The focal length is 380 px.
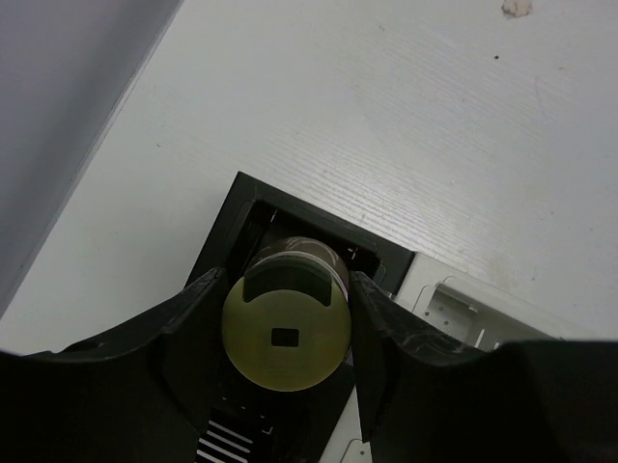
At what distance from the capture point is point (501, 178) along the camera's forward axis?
0.334 metres

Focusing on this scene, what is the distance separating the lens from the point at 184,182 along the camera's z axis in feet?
1.115

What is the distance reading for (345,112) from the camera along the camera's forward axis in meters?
0.338

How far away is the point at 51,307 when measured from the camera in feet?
1.113

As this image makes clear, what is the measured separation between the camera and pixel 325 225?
0.658 ft

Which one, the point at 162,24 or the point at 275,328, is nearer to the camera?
the point at 275,328

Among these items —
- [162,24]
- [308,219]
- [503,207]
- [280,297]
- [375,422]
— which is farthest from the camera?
[162,24]

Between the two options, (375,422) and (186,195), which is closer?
(375,422)

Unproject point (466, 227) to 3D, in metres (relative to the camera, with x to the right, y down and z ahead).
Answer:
(0.146, -0.007, 0.333)

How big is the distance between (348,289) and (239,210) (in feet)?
0.309

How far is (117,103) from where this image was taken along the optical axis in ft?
1.170

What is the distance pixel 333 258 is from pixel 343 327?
0.113 feet

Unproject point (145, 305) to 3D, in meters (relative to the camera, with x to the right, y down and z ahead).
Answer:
(-0.140, 0.063, 0.337)

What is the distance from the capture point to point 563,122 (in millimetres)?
334

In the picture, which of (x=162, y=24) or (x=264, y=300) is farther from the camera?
(x=162, y=24)

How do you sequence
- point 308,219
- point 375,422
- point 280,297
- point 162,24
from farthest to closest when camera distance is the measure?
1. point 162,24
2. point 308,219
3. point 280,297
4. point 375,422

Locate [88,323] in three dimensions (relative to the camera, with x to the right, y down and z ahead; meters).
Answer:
(-0.192, 0.079, 0.338)

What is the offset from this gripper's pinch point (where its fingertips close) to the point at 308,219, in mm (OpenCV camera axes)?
(9, -25, 51)

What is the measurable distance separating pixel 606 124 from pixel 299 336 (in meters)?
0.369

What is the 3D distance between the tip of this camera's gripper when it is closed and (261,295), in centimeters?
3.0

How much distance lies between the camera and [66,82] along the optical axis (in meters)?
0.321

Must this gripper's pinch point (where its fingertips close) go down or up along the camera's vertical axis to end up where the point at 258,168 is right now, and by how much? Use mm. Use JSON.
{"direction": "up", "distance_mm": 77}

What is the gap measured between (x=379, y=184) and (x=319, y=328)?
0.238m

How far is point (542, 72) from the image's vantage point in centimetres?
33.5

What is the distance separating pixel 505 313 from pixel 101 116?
38.2 cm

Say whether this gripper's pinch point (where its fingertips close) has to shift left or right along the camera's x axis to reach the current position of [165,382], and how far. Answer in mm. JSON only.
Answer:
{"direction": "left", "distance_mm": 21}

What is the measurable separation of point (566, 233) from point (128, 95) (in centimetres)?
41.3
